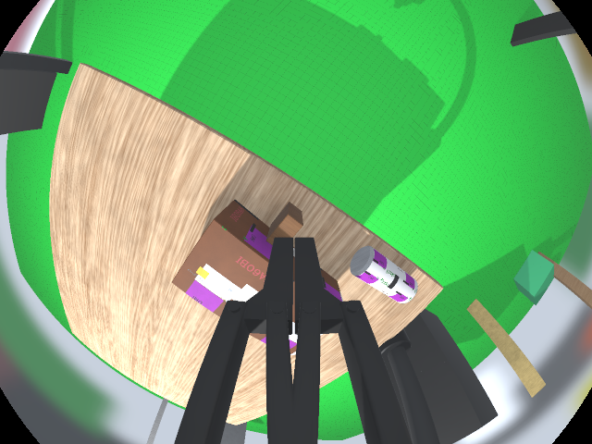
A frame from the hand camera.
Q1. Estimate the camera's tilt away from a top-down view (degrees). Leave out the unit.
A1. 20

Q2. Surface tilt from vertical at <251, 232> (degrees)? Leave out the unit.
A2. 0

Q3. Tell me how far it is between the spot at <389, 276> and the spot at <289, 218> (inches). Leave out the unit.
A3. 7.3

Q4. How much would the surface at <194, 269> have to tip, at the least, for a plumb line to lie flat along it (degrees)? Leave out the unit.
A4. 90

